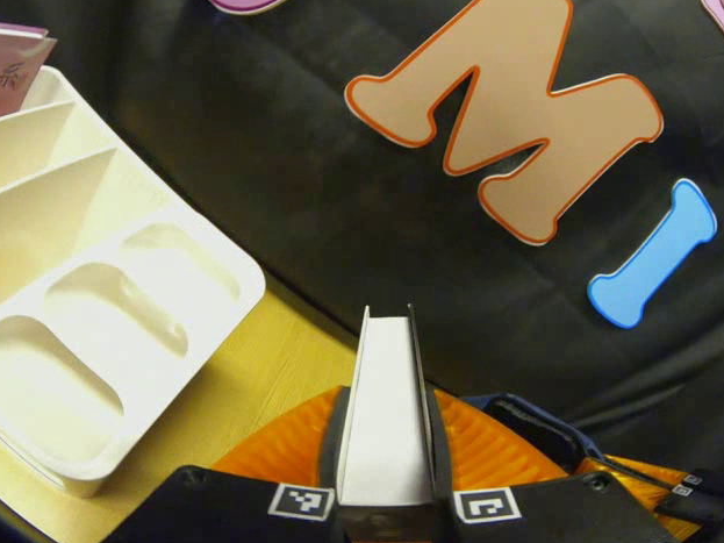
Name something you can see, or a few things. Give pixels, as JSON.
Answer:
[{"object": "white bookshelf", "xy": [37, 268]}]

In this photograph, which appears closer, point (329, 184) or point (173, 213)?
point (173, 213)

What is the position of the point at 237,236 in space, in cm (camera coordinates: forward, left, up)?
(51.7, 18.1, 5.3)

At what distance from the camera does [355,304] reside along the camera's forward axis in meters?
0.55

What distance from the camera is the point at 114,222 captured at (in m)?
0.26

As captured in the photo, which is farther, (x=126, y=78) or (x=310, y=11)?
(x=126, y=78)

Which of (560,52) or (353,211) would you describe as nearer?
(560,52)

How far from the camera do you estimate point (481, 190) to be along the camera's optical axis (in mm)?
424

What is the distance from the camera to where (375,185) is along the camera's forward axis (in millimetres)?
436

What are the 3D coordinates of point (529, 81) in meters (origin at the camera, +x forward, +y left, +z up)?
(0.331, -0.184, 0.235)

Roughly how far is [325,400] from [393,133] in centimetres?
34.6

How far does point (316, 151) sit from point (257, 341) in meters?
0.28

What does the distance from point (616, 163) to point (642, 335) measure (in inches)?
14.86

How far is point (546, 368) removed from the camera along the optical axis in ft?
1.99

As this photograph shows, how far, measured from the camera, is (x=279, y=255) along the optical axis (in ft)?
1.71

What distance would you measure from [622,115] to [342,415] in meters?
0.48

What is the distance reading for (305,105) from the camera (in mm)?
387

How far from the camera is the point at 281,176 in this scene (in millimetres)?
447
